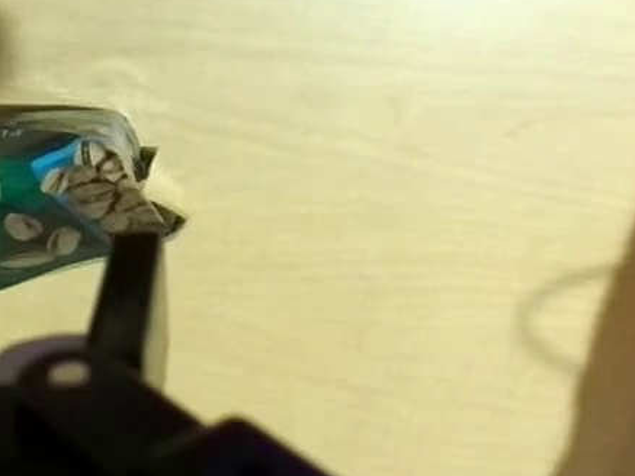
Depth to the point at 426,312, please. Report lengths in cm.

Around 61.5 centimetres

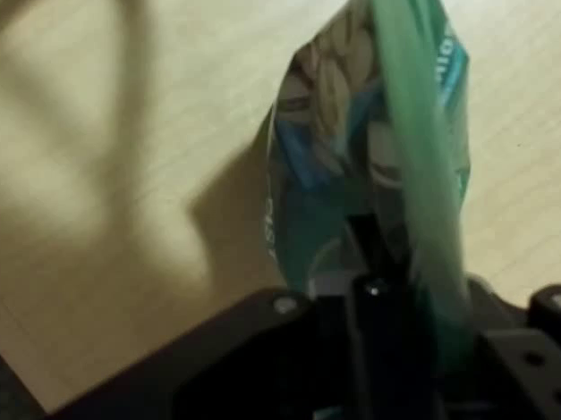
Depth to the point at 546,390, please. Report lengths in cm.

Around 9.2 centimetres

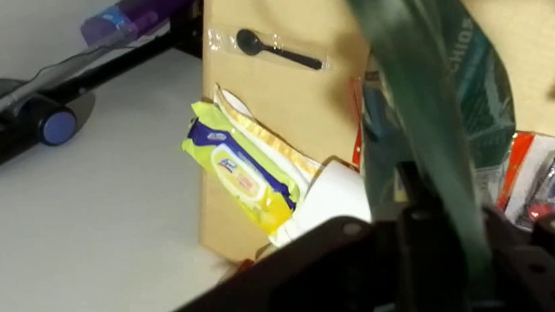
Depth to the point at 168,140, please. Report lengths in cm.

Around 127.5 centimetres

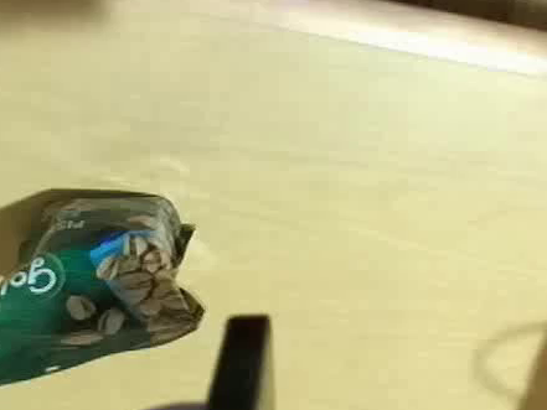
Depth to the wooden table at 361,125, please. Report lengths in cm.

Around 60.9 centimetres

